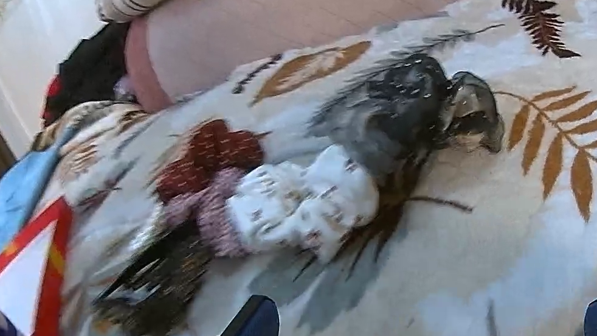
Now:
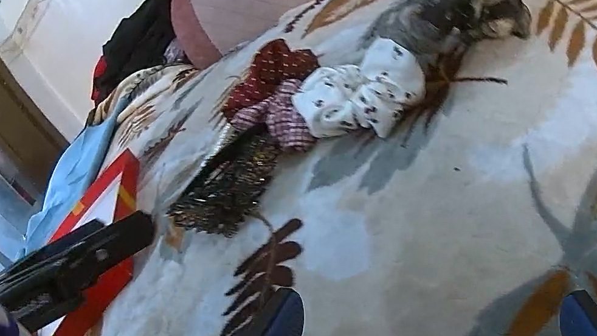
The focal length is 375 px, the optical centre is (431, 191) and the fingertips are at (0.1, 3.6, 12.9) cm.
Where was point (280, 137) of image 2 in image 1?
[212, 241]
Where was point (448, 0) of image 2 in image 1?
[414, 113]
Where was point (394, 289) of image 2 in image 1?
out of view
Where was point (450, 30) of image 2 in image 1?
[413, 146]
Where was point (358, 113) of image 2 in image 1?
[299, 235]
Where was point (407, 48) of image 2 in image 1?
[361, 163]
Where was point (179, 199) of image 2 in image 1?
[106, 288]
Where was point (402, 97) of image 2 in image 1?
[351, 220]
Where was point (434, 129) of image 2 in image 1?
[386, 262]
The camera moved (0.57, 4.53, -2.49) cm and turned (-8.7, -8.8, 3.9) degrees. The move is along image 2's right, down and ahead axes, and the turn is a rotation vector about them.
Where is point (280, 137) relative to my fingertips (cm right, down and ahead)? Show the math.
Match in image 1: (212, 241)
Lens distortion: too large to triangulate
Estimated depth ~ 25.4 cm
Right of the camera ~ -11.0 cm
Down from the camera ~ -3.9 cm
Offset = (right, down, depth) - fingertips = (-11.0, -3.9, 25.4) - (0.1, 3.6, 12.9) = (-11.1, -7.5, 12.5) cm
Between the fingers? no
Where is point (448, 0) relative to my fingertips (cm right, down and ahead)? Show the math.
Match in image 1: (414, 113)
Lens distortion: too large to triangulate
Estimated depth ~ 19.5 cm
Right of the camera ~ 1.0 cm
Down from the camera ~ -10.9 cm
Offset = (right, down, depth) - fingertips = (1.0, -10.9, 19.5) - (0.1, 3.6, 12.9) = (0.9, -14.5, 6.6) cm
Between the fingers? no
